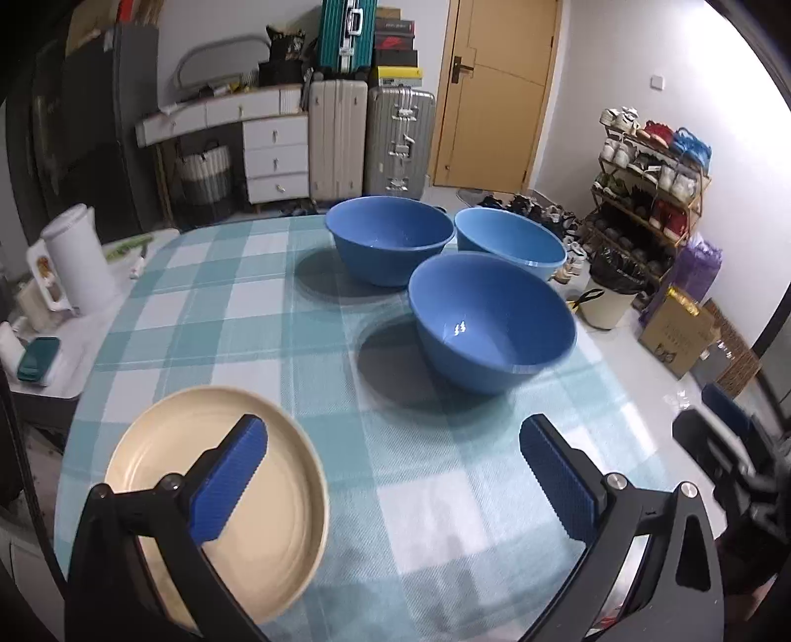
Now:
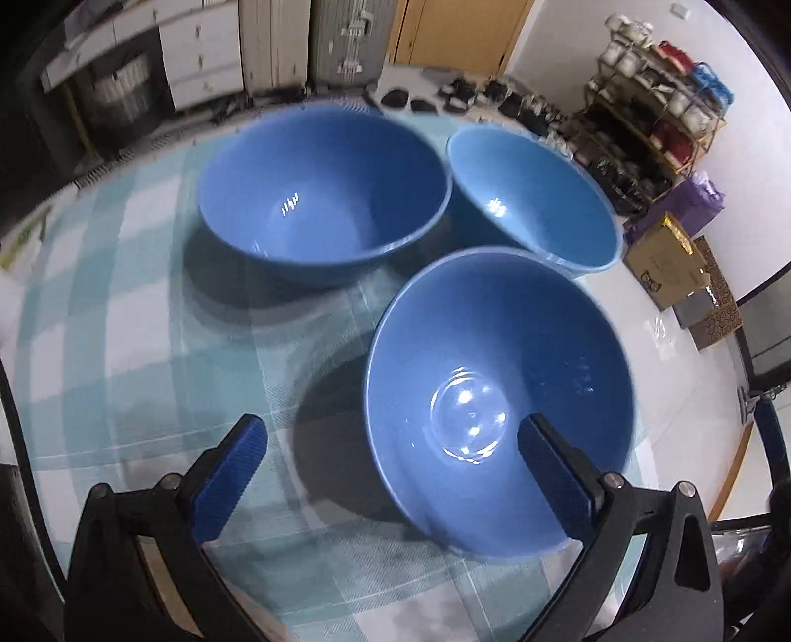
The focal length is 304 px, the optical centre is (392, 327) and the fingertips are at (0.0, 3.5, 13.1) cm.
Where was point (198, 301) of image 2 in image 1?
[305, 290]
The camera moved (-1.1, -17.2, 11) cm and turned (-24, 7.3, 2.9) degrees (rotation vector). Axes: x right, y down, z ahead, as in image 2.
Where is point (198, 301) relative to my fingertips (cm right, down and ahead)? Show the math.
Match in image 1: (305, 290)
Lens distortion: large, but it mostly cancels out here
With the camera's turn undone = (305, 290) rotated by (24, -7.3, -2.9) degrees = (237, 145)
Disparity in y = 145 - 301 = -156 px
Pixels from centre = 145 - 327 = -182 px
Depth = (focal length × move down - pixels from centre × move ahead) / disparity = (304 × (-17.2) - (-182) × 11) / (-156) = (-5228.8 - (-2002)) / (-156) = -3226.8 / (-156) = 20.7 cm
Right of the camera ≈ -15.5 cm
Down from the camera ≈ -2.1 cm
Offset = (right, down, depth) - fingertips = (-15.5, -2.1, 20.7) - (0.0, 3.5, 13.1) = (-15.5, -5.6, 7.6) cm
Would the fingertips close on that exact spot? no
